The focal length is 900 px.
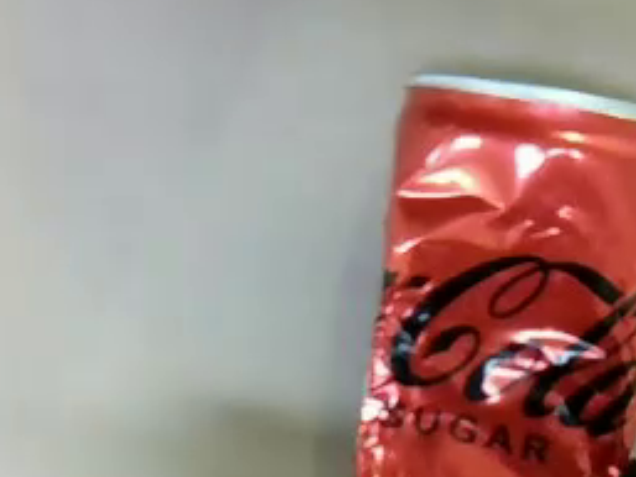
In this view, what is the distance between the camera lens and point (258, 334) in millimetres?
184

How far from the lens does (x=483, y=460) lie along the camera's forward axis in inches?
5.29

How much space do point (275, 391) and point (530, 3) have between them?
0.094 metres

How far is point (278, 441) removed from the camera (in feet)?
0.610

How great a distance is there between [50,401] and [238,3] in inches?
3.76

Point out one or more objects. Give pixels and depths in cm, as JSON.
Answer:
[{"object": "red can", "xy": [515, 453], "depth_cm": 13.3}]

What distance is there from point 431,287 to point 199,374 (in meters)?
0.072

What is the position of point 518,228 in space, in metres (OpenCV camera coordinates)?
(0.029, -0.002, 0.127)

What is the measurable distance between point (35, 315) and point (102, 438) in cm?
3.1

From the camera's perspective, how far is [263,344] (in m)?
0.184

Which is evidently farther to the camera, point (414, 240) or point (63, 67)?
point (63, 67)

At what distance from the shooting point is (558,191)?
0.126 metres

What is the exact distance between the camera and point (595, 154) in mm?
125

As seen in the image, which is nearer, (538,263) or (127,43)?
(538,263)

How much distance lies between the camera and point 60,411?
192mm

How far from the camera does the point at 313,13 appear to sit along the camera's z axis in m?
0.175

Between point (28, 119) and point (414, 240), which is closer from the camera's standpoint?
point (414, 240)

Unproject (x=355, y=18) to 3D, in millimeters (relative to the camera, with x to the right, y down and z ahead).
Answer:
(7, -44, 174)
